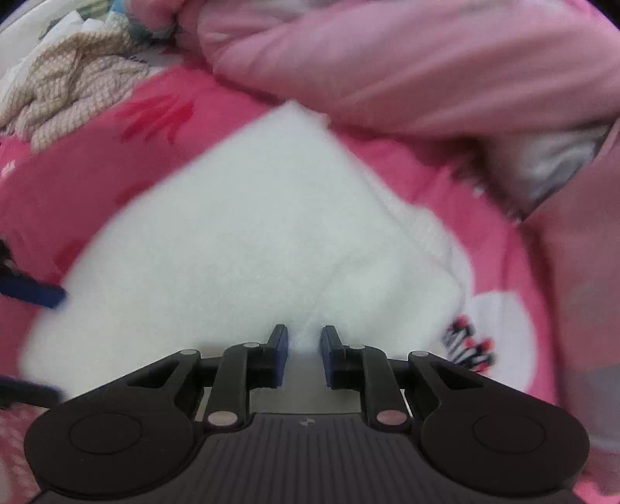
Input: Say how much deeper the surface at (255, 104) sits than the surface at (224, 199). (Unit: cm)
Output: 12 centimetres
Input: Estimate the distance that separates the surface at (270, 307) and the surface at (167, 239). (Unit: cm)
Output: 7 centimetres
Input: Who is nearer to the camera, the surface at (478, 87) or the surface at (355, 386)?
Output: The surface at (355, 386)
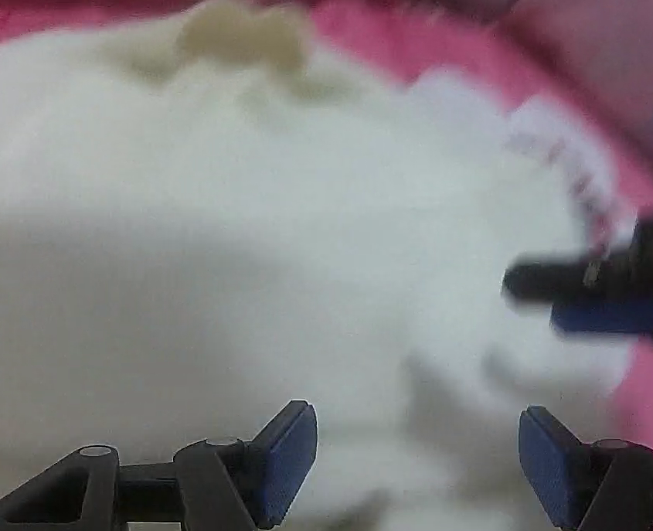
Input: Estimate the distance that separates the surface at (390, 130) and the surface at (341, 401). (Unit: cm)
Output: 19 centimetres
Input: Who is nearer to the camera, the surface at (607, 11) or the surface at (44, 501)?
Output: The surface at (44, 501)
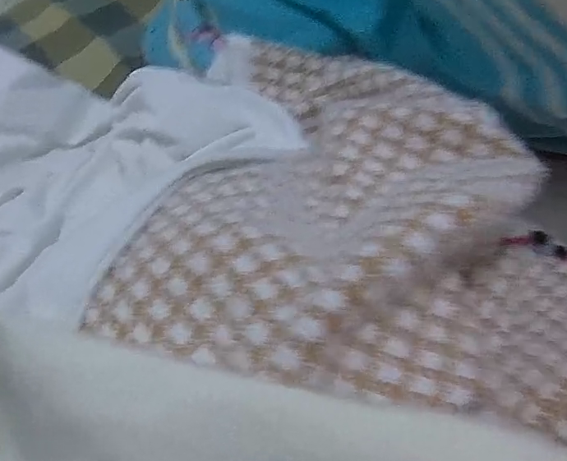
Input: Estimate the distance that separates the surface at (443, 210) and the surface at (260, 30). (Unit: cm)
Output: 22 centimetres
Input: Who is nearer to the camera, the surface at (373, 306) or the surface at (260, 30)?
Output: The surface at (373, 306)
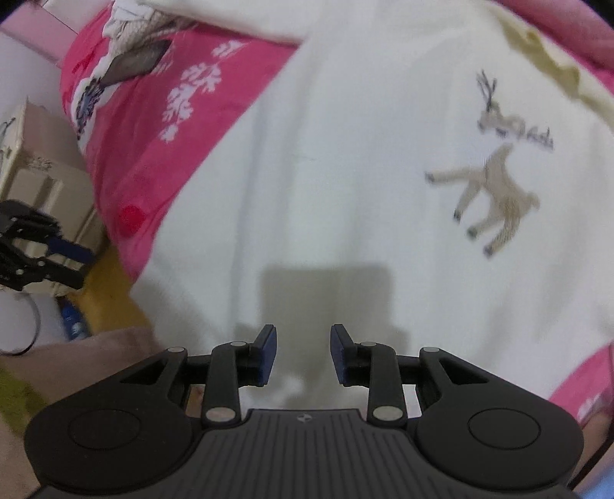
Input: Estimate the distance that separates the surface at (162, 232) and the surface at (289, 272). (Unit: cm)
Output: 15 centimetres
Input: Who is nearer to the camera, the surface at (241, 269) or the surface at (223, 400)?
Output: The surface at (223, 400)
